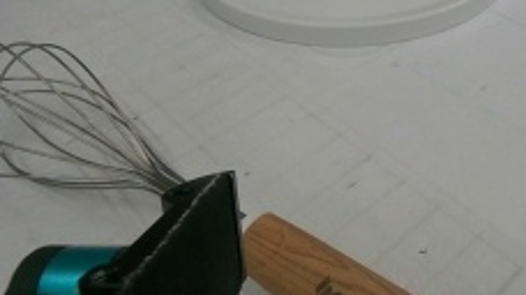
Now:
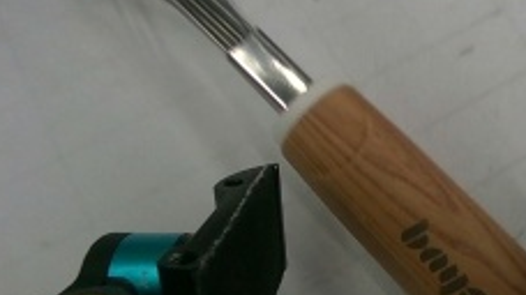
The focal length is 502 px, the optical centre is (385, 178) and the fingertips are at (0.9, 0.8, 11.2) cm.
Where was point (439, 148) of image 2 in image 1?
[343, 246]
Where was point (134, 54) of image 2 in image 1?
[126, 230]
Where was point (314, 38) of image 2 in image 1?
[249, 198]
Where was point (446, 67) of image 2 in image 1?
[340, 198]
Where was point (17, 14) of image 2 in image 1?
[40, 223]
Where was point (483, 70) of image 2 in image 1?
[364, 194]
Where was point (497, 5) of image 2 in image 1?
[366, 155]
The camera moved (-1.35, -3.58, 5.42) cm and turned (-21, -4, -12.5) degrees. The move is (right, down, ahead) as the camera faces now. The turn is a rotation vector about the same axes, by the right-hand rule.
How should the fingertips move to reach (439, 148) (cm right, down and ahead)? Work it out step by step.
Same point in image 1: (343, 246)
Lens distortion: small
With the camera's turn undone = (343, 246) rotated by (21, 4, 12.5) degrees = (384, 54)
Shift in y = 54 - 148 = -94 px
Pixels from centre = 54 - 178 = -124 px
Depth = (focal length · move down - pixels from centre · move ahead) / shift = (502 · (-3.58) - (-124) · 5.42) / (-94) = (-1797.16 - (-672.08)) / (-94) = -1125.08 / (-94) = 12.0 cm
Right of the camera = (x - centre x) · depth / focal length = (439 - 385) · 12.0 / 502 = 1.3 cm
Down from the camera = (y - centre y) · depth / focal length = (148 - 178) · 12.0 / 502 = -0.7 cm
From the fingertips = (right, down, depth) - fingertips = (1.3, -0.7, 12.0) - (0.9, 0.8, 11.2) = (0.4, -1.5, 0.8) cm
If I closed now, would that point be between the fingertips? maybe
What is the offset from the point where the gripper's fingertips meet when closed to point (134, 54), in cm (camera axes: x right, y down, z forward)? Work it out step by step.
Same point in image 1: (126, 230)
Lens distortion: small
With the camera's turn undone = (126, 230) rotated by (21, 4, 12.5) degrees = (173, -10)
Shift in y = -10 - 54 = -64 px
Pixels from centre = -10 - 178 = -188 px
Depth = (focal length · move down - pixels from centre · move ahead) / shift = (502 · (-3.58) - (-188) · 5.42) / (-64) = (-1797.16 - (-1018.96)) / (-64) = -778.2 / (-64) = 12.2 cm
Right of the camera = (x - centre x) · depth / focal length = (134 - 385) · 12.2 / 502 = -6.1 cm
Down from the camera = (y - centre y) · depth / focal length = (54 - 178) · 12.2 / 502 = -3.0 cm
From the fingertips = (right, down, depth) - fingertips = (-6.1, -3.0, 12.2) - (0.9, 0.8, 11.2) = (-7.0, -3.8, 1.0) cm
If I closed now, would that point be between the fingertips? no
